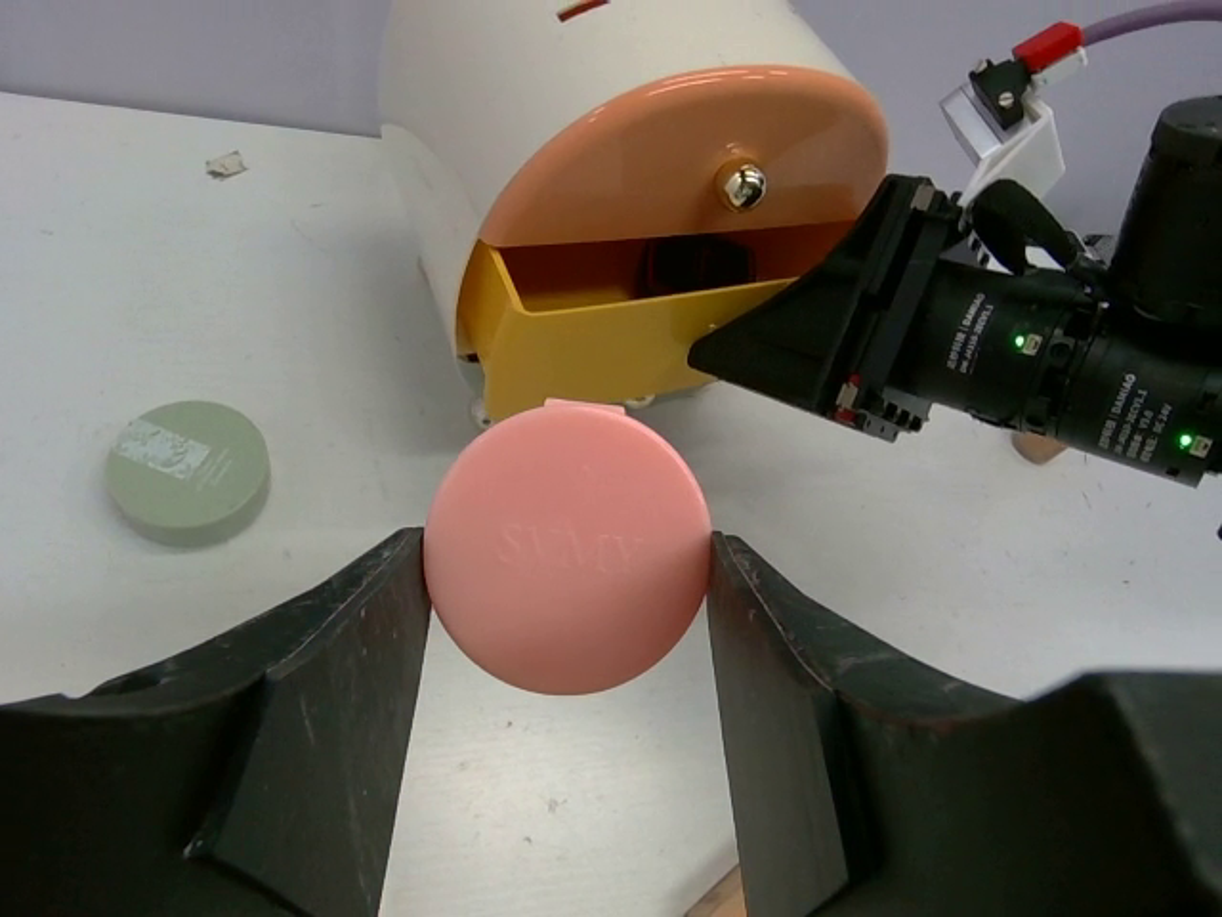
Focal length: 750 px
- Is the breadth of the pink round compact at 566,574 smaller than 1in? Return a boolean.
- false
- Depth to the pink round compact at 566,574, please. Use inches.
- 5.5in
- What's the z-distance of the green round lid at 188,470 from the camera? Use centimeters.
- 38.3cm
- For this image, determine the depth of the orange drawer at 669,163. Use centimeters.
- 30.4cm
